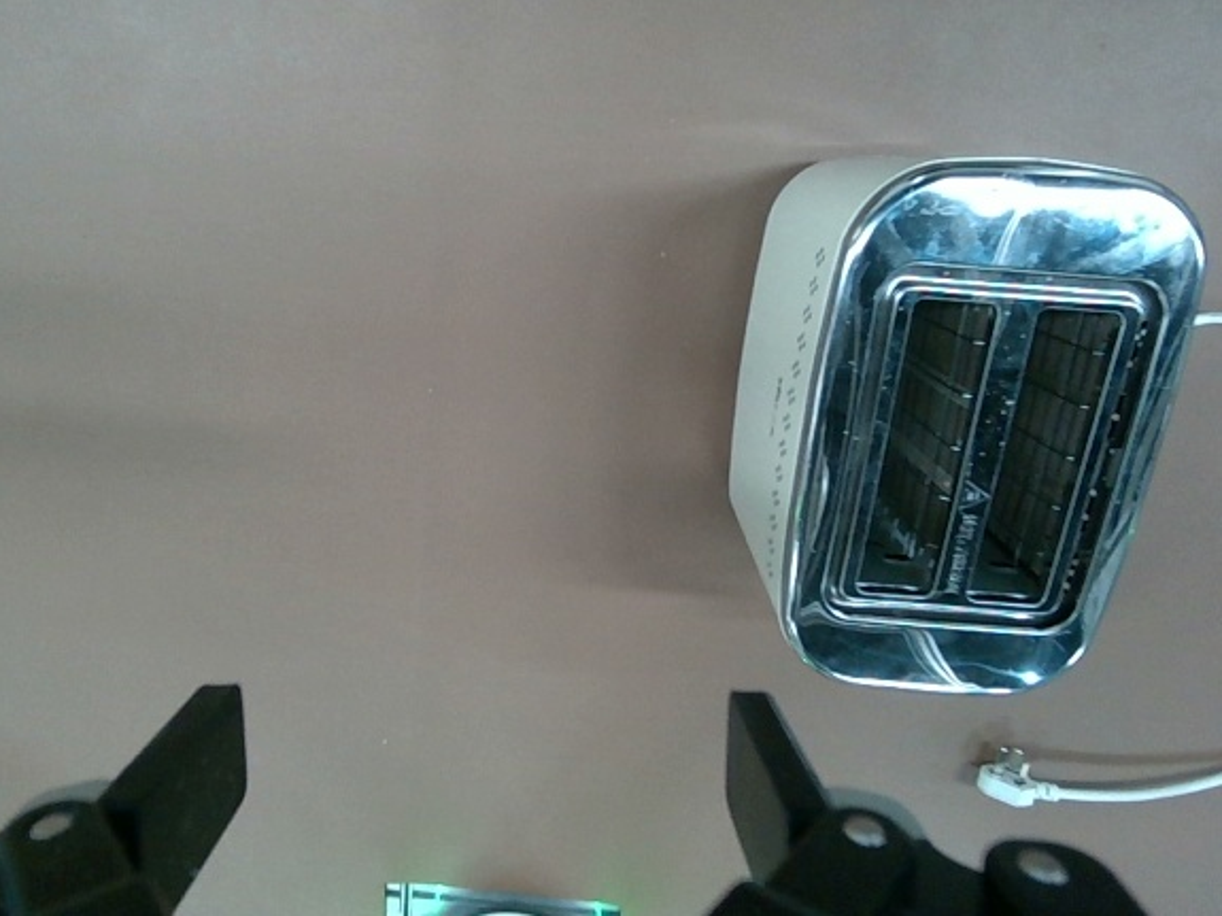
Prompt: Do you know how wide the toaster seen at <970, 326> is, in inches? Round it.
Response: From the image, the width of the toaster seen at <970, 326> is estimated at 8 inches.

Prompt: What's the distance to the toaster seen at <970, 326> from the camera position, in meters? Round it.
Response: Looking through the camera, the toaster seen at <970, 326> is about 0.36 meters away.

